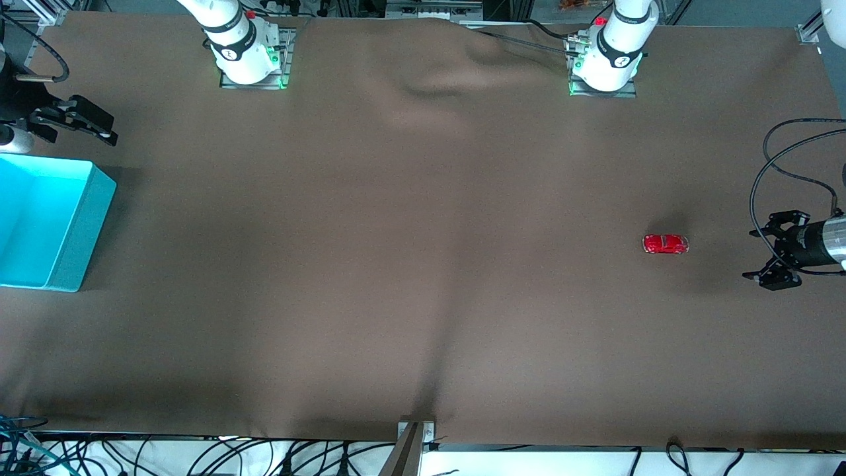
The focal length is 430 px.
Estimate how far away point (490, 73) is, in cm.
124.2
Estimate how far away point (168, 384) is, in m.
0.992
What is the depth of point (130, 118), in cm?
122.3
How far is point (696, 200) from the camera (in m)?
1.141
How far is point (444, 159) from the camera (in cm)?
117.8
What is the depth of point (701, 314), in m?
1.046
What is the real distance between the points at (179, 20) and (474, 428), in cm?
144.0
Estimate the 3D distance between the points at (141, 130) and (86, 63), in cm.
30.7
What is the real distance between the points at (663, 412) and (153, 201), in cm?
135.8
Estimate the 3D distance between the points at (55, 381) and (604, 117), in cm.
153.1
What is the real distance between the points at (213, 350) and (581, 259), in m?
0.922
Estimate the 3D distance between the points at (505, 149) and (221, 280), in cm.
81.7
